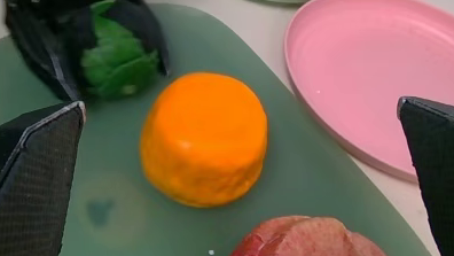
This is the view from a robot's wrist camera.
Within the frame, could more equal-width items be lined up side by side to the right of the pink plate near (361, 49) than to its left? No
Which direction, left or right, would you tug the pink plate near (361, 49) to get it nearer the middle of the image? Left
